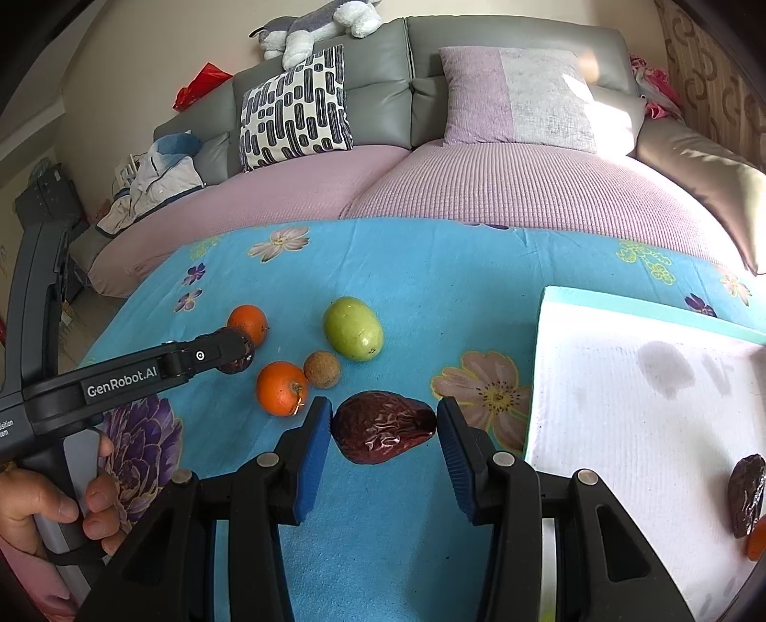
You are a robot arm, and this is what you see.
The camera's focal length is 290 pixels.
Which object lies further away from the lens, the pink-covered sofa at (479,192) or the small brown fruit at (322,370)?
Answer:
The pink-covered sofa
